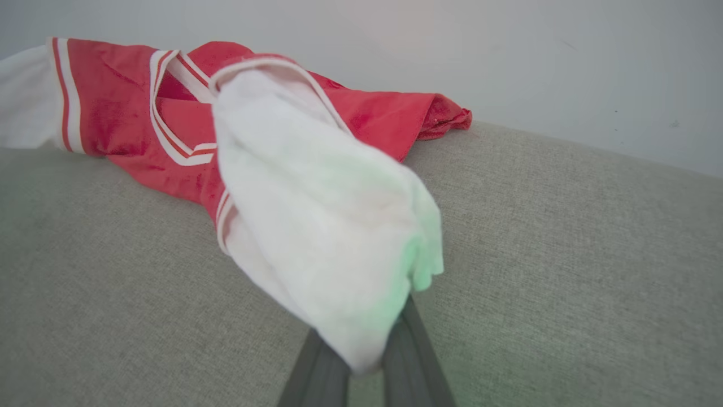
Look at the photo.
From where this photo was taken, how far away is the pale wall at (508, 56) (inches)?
13.1 inches

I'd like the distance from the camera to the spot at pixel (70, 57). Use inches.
8.2 inches

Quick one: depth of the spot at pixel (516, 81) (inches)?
13.8 inches

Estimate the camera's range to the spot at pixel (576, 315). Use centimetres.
14.7 centimetres

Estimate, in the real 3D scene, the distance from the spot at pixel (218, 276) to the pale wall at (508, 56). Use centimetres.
38.1 centimetres

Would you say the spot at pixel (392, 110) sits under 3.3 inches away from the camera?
No

